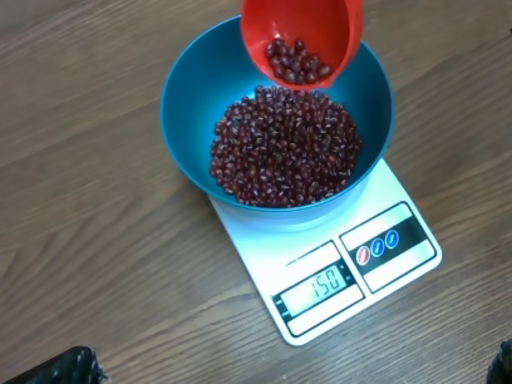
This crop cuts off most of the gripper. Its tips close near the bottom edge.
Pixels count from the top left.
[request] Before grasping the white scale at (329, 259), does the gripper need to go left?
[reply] No.
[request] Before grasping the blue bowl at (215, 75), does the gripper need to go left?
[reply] Yes.
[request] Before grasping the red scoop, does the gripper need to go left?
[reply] No.
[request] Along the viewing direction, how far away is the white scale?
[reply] About 13.4 inches.
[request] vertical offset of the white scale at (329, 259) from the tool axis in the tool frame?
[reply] Down by 4.0 inches.
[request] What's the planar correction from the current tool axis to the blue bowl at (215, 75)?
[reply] Left by 2.7 inches, up by 1.4 inches.
